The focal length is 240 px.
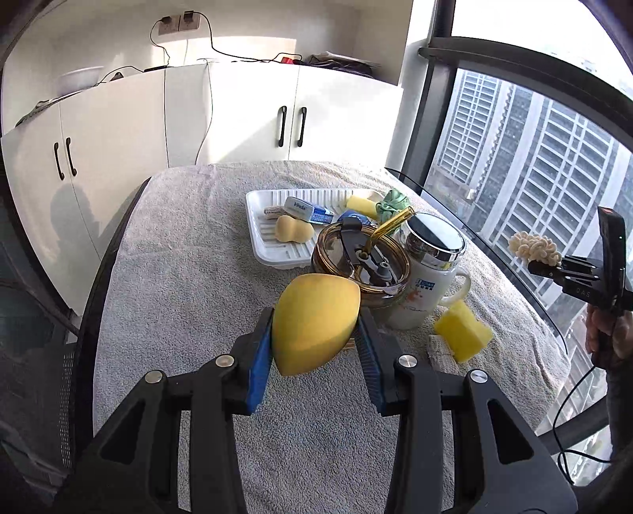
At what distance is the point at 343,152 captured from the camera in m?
0.785

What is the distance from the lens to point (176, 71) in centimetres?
43.6

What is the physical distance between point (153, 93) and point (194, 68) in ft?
0.431

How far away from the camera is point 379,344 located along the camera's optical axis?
0.282 feet

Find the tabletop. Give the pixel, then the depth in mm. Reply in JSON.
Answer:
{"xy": [165, 301], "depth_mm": 252}

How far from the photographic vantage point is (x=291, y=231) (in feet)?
1.132

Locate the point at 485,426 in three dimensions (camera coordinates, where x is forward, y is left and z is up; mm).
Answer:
(41, -47, -47)

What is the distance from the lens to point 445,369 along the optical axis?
8.47 inches

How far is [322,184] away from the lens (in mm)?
558

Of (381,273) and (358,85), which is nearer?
(381,273)

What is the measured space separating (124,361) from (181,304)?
10.1 cm

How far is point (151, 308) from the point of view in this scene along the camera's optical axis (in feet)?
0.785

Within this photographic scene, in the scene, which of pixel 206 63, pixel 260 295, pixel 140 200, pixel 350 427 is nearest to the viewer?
pixel 350 427

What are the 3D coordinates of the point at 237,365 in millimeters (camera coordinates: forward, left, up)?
(74, 26, -38)

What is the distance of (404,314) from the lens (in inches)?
9.95

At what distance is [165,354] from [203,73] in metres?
0.661

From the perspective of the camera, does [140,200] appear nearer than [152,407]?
No

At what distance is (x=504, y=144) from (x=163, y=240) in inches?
39.94
